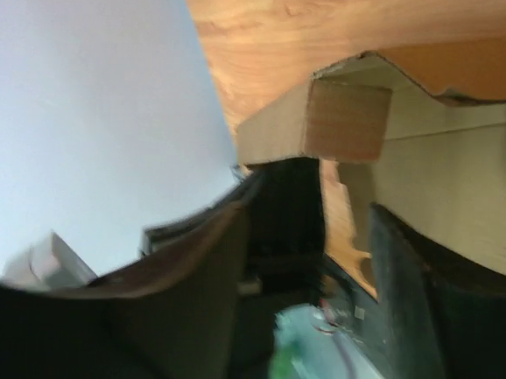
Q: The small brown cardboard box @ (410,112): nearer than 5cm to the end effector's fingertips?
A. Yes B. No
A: B. No
